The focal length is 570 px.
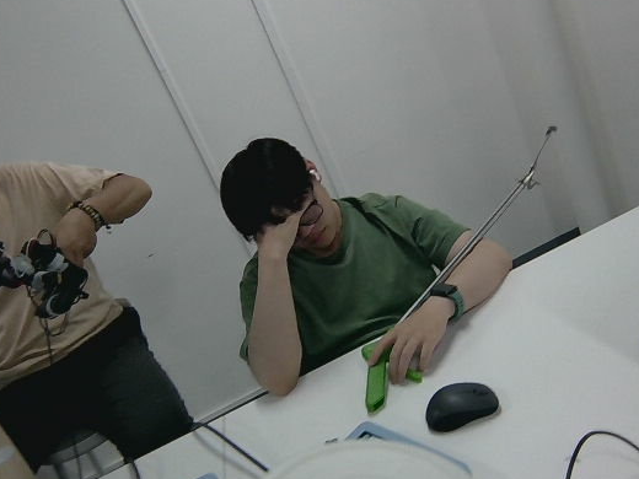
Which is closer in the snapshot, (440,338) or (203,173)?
(440,338)

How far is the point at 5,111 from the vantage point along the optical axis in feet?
6.615

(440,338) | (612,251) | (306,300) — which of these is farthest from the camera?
(306,300)

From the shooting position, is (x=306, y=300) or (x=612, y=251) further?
(x=306, y=300)

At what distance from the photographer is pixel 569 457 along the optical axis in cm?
69.3

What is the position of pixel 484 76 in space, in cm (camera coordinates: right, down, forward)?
(67.5, -66.6, 231.9)

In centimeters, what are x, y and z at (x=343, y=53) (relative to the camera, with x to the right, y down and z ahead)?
(9.2, -71.9, 218.9)

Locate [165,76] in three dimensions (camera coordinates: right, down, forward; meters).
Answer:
(-0.569, -0.601, 2.090)

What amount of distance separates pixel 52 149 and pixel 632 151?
206.4 cm

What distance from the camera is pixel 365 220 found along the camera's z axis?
1.292m

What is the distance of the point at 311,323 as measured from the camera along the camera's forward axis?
1.183m

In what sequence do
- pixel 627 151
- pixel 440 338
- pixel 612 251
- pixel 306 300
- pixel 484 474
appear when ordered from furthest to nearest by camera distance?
1. pixel 627 151
2. pixel 306 300
3. pixel 612 251
4. pixel 440 338
5. pixel 484 474

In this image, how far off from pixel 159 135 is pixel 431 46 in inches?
44.13

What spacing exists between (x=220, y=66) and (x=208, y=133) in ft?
0.822

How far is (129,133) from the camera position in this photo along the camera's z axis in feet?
6.936

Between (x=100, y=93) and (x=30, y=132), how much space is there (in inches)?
11.22

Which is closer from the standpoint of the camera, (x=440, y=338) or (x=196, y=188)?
(x=440, y=338)

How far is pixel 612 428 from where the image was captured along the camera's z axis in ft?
2.315

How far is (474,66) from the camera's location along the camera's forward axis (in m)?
2.302

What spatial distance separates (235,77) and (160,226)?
63.9cm

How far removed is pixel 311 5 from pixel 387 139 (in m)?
0.589

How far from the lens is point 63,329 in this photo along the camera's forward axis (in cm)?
134.2

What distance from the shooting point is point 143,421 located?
4.066 ft
